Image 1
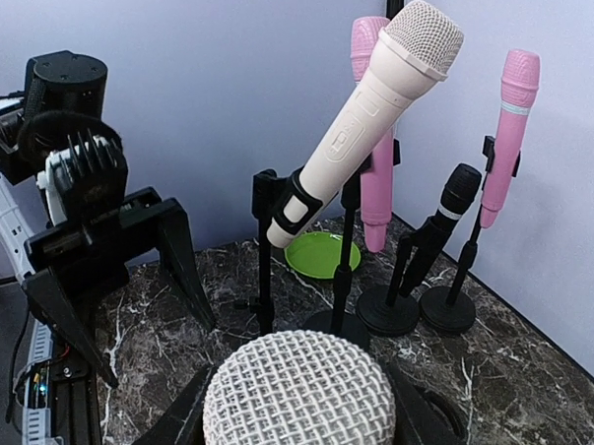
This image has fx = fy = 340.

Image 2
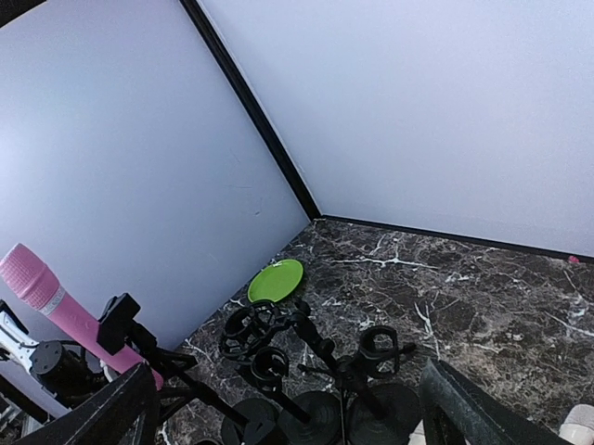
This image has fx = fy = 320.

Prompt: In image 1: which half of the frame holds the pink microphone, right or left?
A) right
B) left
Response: A) right

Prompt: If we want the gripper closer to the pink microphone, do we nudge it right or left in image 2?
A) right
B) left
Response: B) left

